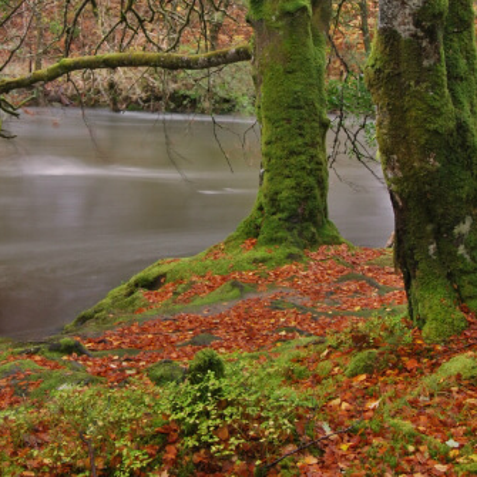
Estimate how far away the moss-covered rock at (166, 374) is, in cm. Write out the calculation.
Edges: (146, 376), (185, 368)
Real span ~ 25.9 cm
Span in pixels = sqrt((185 - 146)**2 + (376 - 368)**2) = 40 px
Focal length ~ 770 px
Distance = focal length * real span / span in pixels = 770 * 25.9 / 40 = 498.6 cm
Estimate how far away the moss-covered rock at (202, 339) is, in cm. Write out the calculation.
Edges: (179, 344), (220, 338)
Real span ~ 40.1 cm
Span in pixels = sqrt((220 - 179)**2 + (344 - 338)**2) = 41 px
Distance = focal length * real span / span in pixels = 770 * 40.1 / 41 = 753.1 cm
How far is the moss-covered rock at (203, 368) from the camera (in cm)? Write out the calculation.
Edges: (186, 370), (225, 370)
Real span ~ 18.8 cm
Span in pixels = 225 - 186 = 39 px
Distance = focal length * real span / span in pixels = 770 * 18.8 / 39 = 371.2 cm
